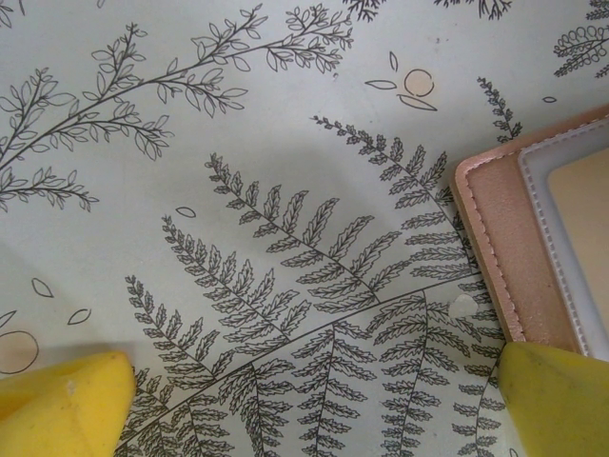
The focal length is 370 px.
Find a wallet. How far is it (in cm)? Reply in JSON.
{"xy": [531, 195], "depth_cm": 8.9}
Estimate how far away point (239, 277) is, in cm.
9.5
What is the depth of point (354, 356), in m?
0.094
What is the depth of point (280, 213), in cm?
9.5
